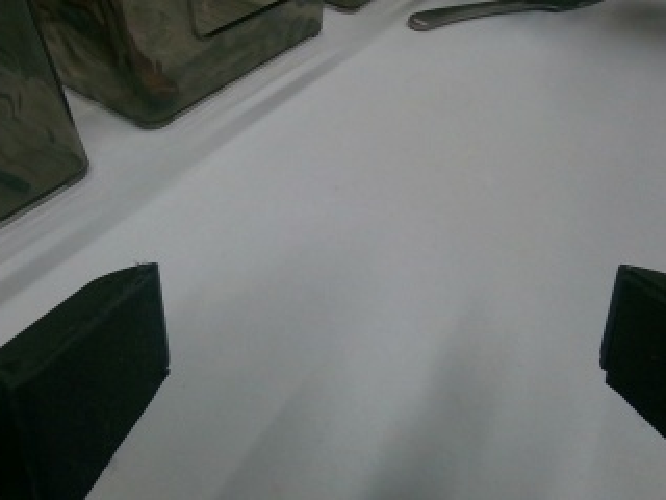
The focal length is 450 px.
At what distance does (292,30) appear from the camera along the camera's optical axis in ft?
0.89

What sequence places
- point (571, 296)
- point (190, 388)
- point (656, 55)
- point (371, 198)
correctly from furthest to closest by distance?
1. point (656, 55)
2. point (371, 198)
3. point (571, 296)
4. point (190, 388)

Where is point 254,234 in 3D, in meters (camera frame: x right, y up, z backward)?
(-0.031, 0.006, -0.182)

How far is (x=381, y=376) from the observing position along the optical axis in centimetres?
14.7

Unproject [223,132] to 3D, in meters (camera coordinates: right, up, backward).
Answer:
(-0.053, 0.057, -0.222)

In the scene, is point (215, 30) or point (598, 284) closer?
point (598, 284)

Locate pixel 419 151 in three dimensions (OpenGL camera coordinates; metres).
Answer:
(0.044, 0.050, -0.227)

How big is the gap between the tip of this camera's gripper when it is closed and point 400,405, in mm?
51

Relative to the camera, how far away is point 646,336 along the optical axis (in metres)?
0.07

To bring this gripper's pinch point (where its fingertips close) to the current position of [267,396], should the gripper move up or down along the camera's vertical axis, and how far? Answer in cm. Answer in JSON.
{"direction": "down", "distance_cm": 3.8}

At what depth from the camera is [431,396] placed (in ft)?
0.47

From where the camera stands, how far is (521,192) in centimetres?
21.3

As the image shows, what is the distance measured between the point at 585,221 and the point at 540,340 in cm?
7.6

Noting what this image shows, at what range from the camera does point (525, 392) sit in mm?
148

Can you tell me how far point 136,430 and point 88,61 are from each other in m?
0.17

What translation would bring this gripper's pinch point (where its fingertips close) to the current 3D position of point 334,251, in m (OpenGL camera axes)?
(-0.012, 0.007, -0.066)

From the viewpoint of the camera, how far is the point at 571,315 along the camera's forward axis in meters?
0.17

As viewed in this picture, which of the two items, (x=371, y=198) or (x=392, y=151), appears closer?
(x=371, y=198)

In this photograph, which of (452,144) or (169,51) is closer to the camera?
(169,51)

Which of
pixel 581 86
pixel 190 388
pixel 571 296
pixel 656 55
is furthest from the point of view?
pixel 656 55

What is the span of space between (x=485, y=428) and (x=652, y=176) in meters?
0.18

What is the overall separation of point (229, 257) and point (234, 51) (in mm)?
124

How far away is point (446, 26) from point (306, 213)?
0.22m

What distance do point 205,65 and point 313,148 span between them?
0.223 ft

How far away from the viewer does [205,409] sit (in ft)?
0.44

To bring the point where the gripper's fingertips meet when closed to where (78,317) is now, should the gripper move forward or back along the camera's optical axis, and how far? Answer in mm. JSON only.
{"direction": "back", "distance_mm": 44}

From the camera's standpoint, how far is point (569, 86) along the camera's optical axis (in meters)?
0.29
